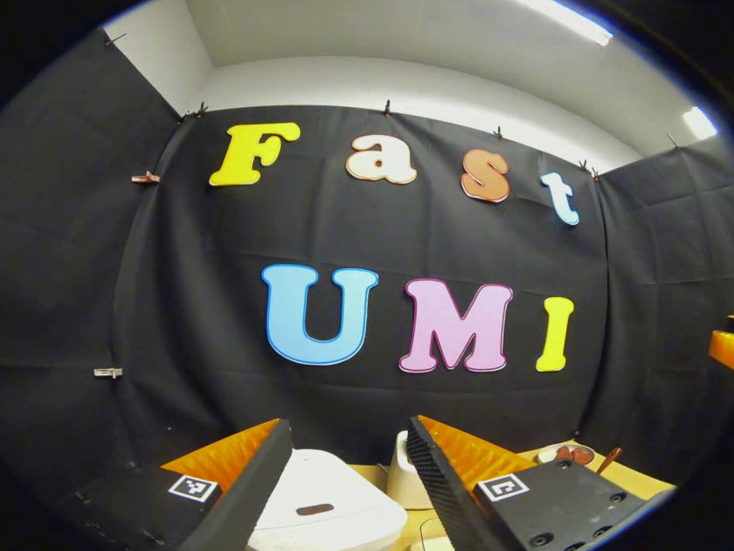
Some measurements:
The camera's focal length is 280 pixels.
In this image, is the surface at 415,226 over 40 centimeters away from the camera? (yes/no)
yes
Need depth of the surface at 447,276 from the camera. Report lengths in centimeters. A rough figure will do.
about 82 centimeters
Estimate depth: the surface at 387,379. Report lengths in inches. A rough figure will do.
about 29 inches
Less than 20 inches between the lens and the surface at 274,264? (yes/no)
no
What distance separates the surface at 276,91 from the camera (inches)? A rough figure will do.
about 38 inches
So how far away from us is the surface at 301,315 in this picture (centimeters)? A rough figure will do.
about 76 centimeters
